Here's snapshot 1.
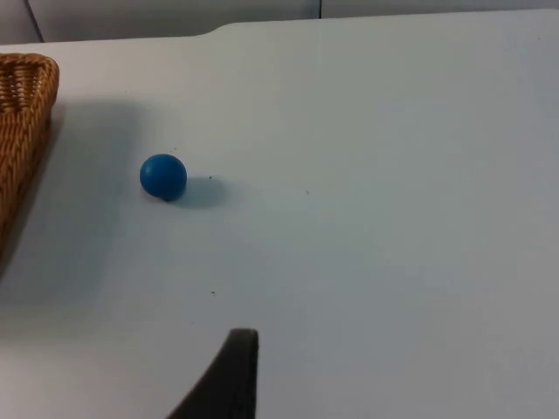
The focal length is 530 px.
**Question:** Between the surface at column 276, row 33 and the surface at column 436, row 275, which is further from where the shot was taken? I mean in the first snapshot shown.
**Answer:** The surface at column 276, row 33.

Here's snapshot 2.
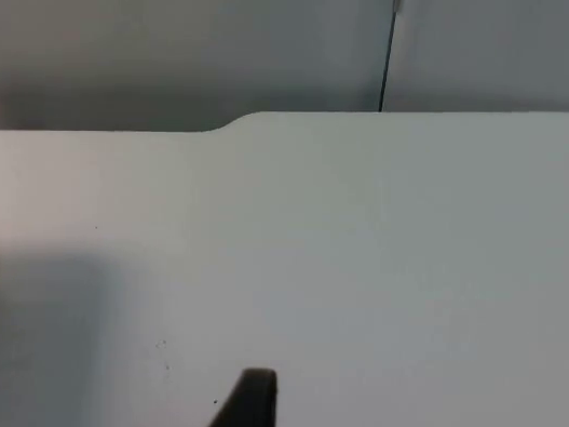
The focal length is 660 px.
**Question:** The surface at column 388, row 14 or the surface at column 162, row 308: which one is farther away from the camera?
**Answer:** The surface at column 388, row 14.

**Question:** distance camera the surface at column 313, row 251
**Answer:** Approximately 0.530 m.

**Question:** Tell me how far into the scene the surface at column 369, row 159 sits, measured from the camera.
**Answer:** Approximately 0.605 m.

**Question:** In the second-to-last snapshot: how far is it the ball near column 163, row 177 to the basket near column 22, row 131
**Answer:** Approximately 0.139 m.

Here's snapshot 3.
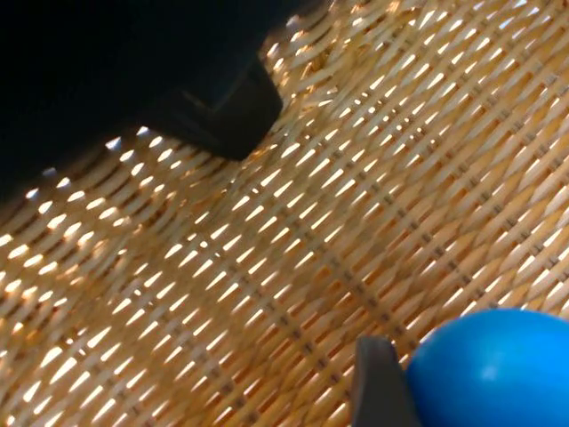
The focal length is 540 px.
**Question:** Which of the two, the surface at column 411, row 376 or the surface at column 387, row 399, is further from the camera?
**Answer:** The surface at column 411, row 376.

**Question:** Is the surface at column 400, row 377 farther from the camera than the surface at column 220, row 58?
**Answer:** No.

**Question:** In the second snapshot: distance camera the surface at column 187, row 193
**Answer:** Approximately 0.575 m.

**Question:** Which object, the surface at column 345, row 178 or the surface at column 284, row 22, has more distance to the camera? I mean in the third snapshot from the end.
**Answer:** The surface at column 284, row 22.

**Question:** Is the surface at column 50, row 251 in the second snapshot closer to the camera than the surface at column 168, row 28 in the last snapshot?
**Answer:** No.

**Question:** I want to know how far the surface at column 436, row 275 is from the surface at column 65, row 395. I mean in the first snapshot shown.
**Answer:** Approximately 0.306 m.

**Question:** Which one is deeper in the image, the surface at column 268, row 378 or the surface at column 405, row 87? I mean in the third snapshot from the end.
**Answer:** The surface at column 405, row 87.

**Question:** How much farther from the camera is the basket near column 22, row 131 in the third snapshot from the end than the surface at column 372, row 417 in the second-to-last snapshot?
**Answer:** 0.066 m.

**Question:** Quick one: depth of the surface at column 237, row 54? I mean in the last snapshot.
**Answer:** Approximately 0.141 m.

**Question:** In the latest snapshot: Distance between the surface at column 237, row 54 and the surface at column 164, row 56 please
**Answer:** Approximately 0.020 m.

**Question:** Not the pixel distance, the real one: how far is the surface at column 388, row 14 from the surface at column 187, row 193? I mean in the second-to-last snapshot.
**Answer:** Approximately 0.247 m.

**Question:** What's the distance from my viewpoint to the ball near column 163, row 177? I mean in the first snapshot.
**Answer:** Approximately 0.490 m.

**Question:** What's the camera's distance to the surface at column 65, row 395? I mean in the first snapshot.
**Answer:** Approximately 0.391 m.

